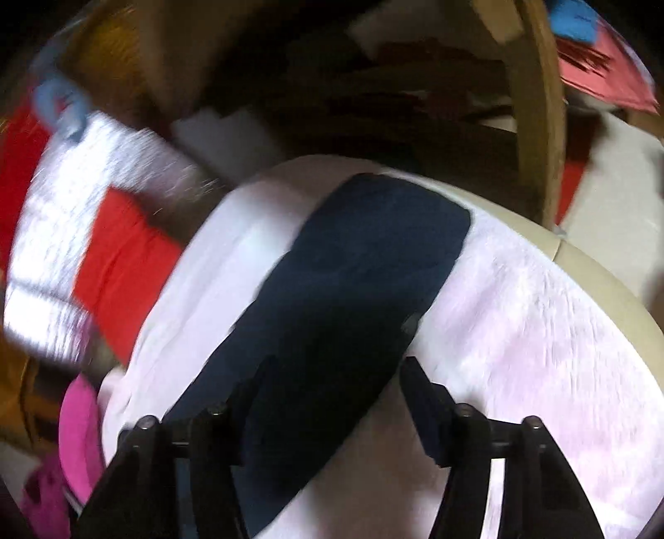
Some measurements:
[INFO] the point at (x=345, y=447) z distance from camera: 13 cm
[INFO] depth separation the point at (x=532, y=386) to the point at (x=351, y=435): 3 cm
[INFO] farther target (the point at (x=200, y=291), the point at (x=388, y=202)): the point at (x=200, y=291)
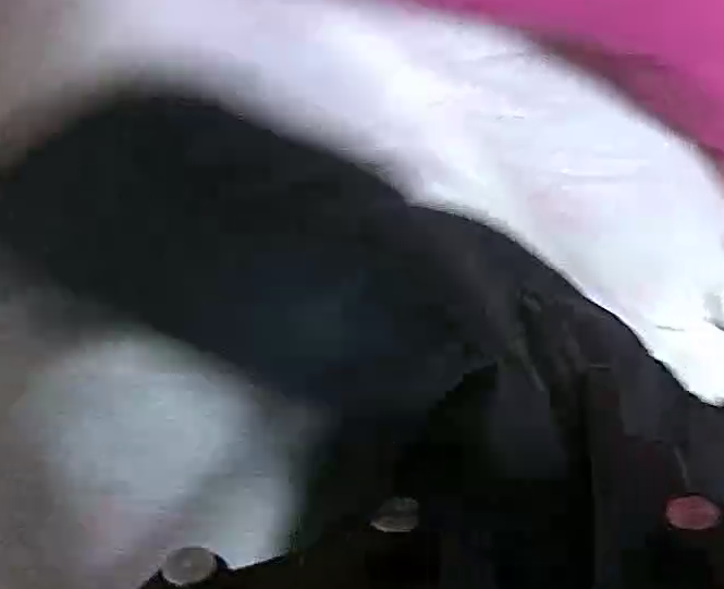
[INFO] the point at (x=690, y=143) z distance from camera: 36 cm
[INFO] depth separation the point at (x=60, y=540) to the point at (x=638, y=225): 21 cm
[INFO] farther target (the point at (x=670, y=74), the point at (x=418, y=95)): the point at (x=418, y=95)
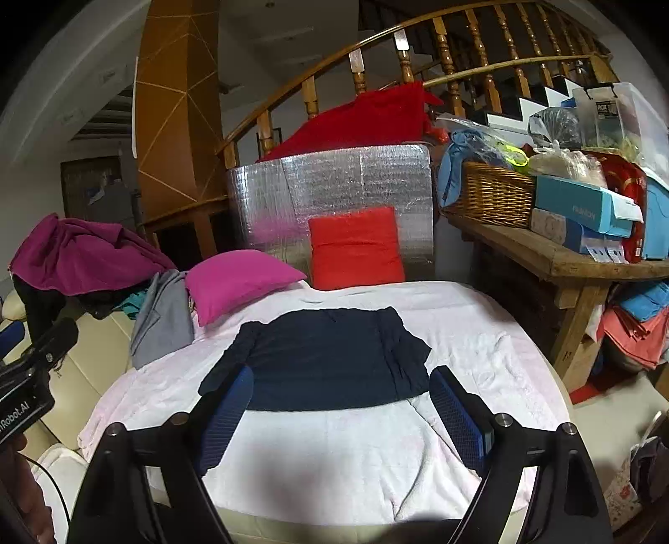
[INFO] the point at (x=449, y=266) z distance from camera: 128 cm
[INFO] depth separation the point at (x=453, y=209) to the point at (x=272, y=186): 30 cm
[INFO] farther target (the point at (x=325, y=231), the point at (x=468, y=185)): the point at (x=325, y=231)
